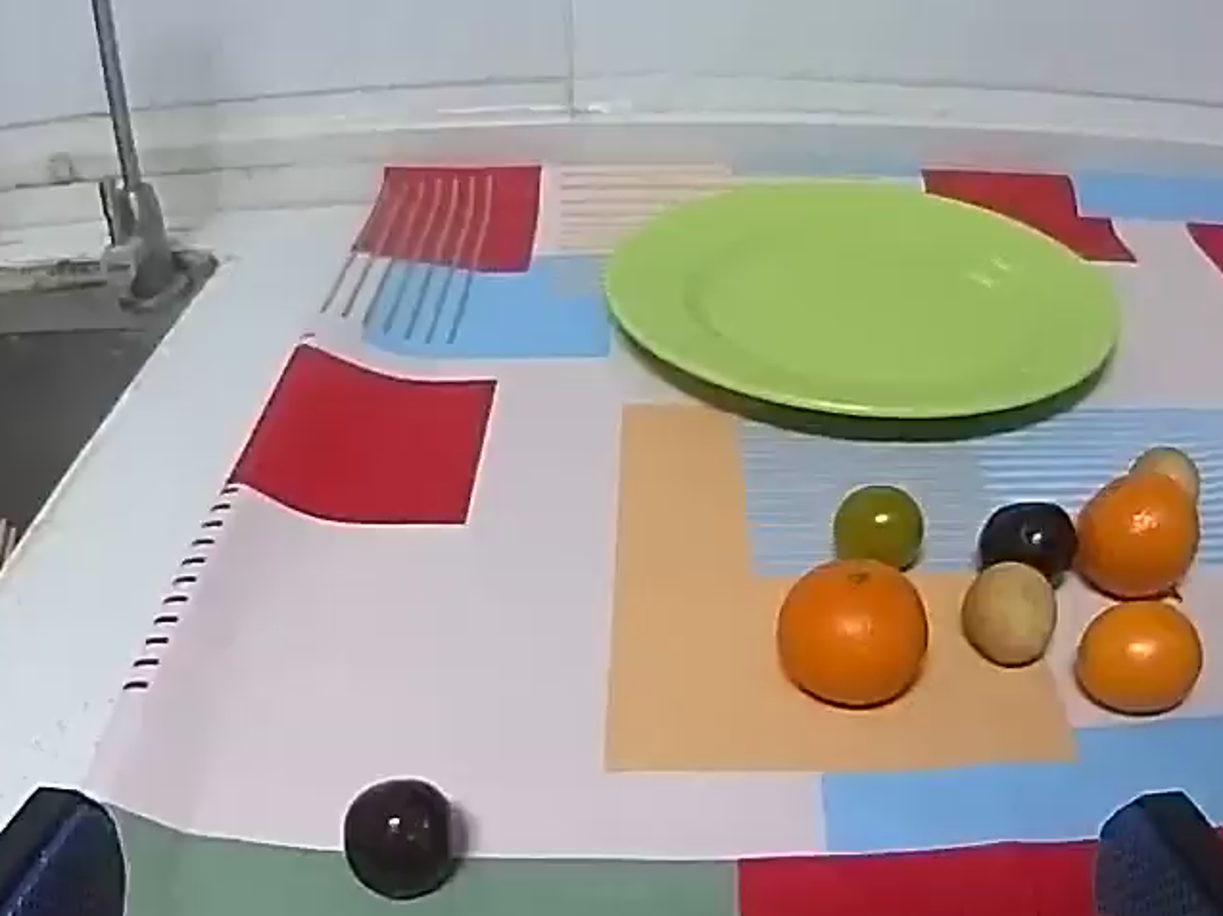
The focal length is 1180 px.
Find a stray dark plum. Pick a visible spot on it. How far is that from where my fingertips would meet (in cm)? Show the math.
Where the fingertips would meet: at (606, 772), depth: about 13.1 cm
Stray dark plum: at (404, 838), depth: about 25.6 cm
Ahead = object depth - fingertip depth = 25.6 - 13.1 = 12.5 cm
Right of the fingertips: about -4.6 cm
Down from the fingertips: about 5.0 cm
Straight-line distance = sqrt(ahead^2 + right^2 + down^2) = sqrt(12.5^2 + (-4.6)^2 + 5.0^2) = 14.2 cm
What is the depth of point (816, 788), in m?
0.29
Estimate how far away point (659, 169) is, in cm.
61.5
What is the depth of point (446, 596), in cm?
35.6
